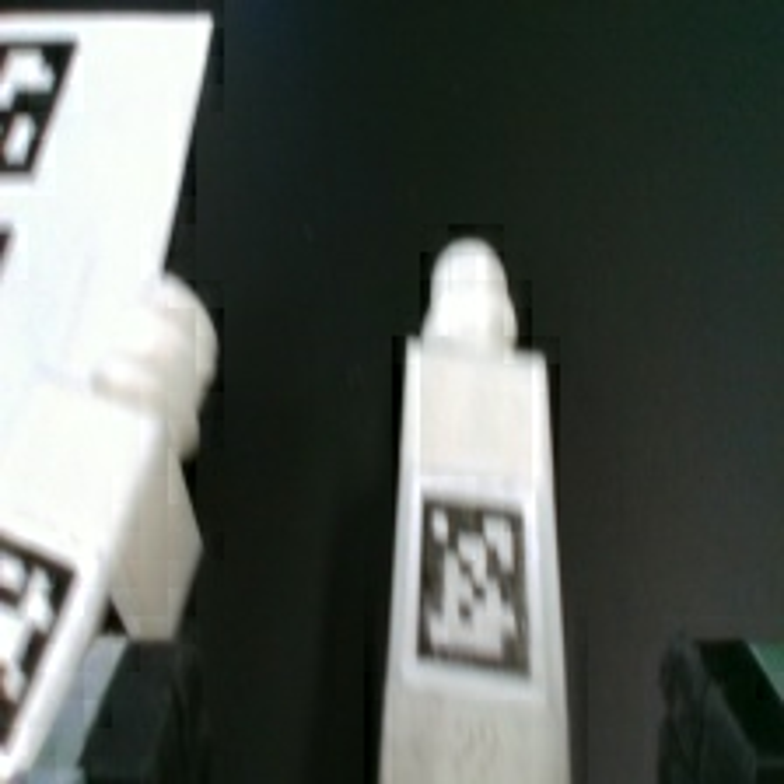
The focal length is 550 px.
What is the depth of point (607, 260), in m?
0.171
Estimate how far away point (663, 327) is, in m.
0.162
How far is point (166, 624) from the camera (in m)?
0.121
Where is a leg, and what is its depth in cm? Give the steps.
Pixel: (474, 491)
Endpoints: (397, 511), (554, 511)
Apparent size = 554 - 397 = 157 px
Real size ~ 2.9 cm
Distance = focal length * real size / apparent size = 550 * 2.9 / 157 = 10.2 cm
